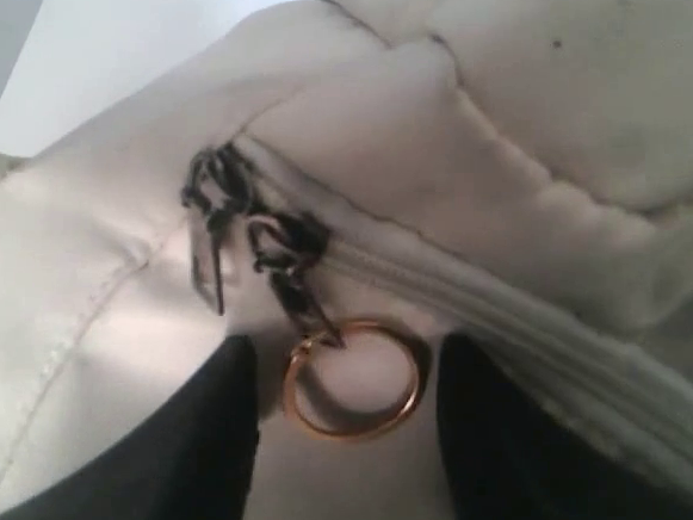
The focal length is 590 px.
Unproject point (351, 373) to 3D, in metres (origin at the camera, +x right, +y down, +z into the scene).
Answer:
(0.001, 0.021, 0.112)

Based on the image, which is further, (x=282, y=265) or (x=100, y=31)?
(x=100, y=31)

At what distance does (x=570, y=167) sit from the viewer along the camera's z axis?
0.11 metres

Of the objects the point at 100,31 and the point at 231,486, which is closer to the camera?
the point at 231,486

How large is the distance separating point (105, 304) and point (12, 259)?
0.082 ft

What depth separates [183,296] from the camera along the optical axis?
0.408ft

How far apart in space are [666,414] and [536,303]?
2.6cm

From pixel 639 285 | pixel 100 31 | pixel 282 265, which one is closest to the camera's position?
pixel 639 285

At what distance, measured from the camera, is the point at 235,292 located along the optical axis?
12.4 cm

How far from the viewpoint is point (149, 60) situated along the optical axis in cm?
42.5

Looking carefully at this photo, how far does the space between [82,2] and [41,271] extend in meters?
0.39

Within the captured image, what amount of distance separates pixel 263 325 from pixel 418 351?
34 millimetres

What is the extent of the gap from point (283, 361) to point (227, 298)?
19 millimetres

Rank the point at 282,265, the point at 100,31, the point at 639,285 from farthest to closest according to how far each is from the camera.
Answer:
the point at 100,31
the point at 282,265
the point at 639,285

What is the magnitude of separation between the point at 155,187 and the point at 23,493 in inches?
2.77

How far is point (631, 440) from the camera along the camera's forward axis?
0.10 m

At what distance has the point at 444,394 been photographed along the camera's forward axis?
0.11 metres

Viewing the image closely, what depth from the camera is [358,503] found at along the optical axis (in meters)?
0.12

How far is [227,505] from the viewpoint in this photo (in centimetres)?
9.7

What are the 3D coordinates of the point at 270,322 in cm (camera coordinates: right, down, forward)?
(-1.6, 1.3, 12.2)

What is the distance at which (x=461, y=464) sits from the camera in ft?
0.34

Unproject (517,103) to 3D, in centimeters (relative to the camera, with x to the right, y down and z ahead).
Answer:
(3.2, -2.9, 10.9)
